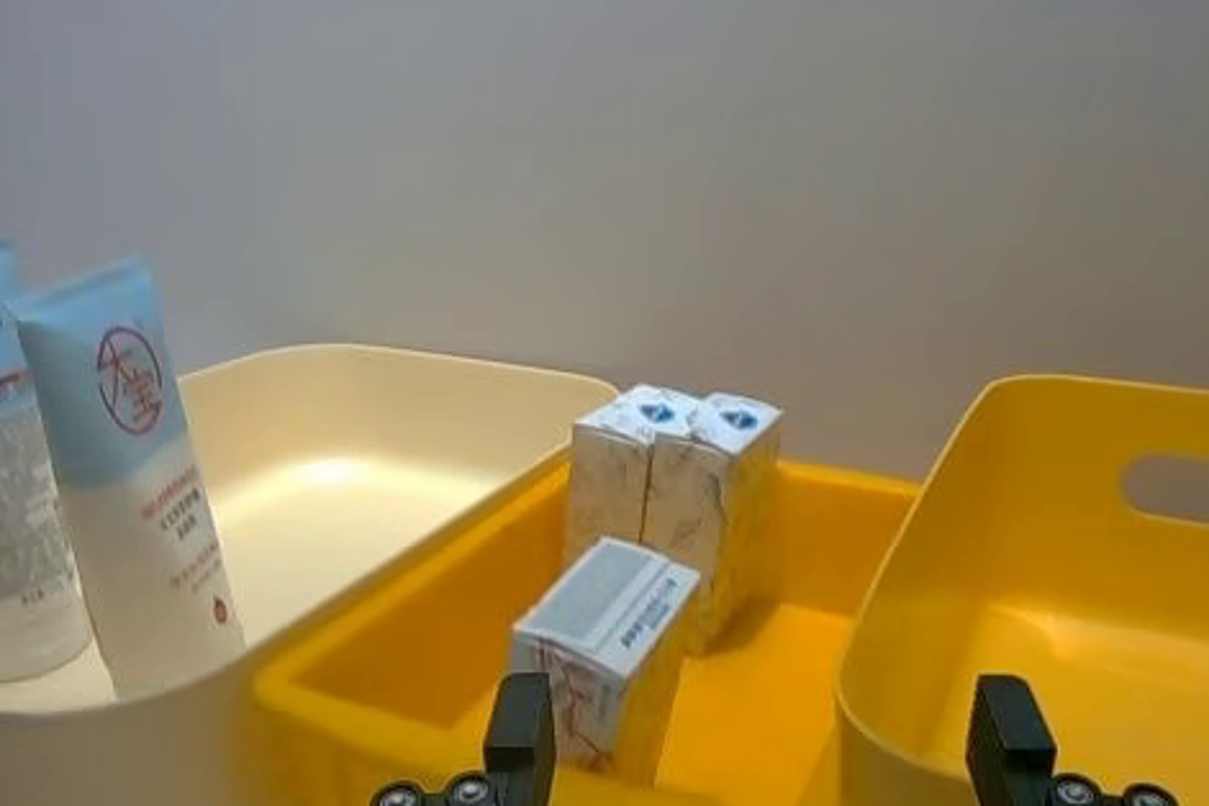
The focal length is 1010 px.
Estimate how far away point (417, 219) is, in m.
0.572
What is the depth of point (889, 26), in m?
0.445
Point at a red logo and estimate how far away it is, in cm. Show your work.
Position in the image: (129, 376)
Endpoints: (125, 326), (132, 431)
Span in the image = sqrt((132 - 125)^2 + (431 - 326)^2) = 105 px
Physical span ≈ 3.7 cm
Distance = focal length * physical span / span in the image = 1010 * 3.7 / 105 = 35.6 cm
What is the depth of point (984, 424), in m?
0.423
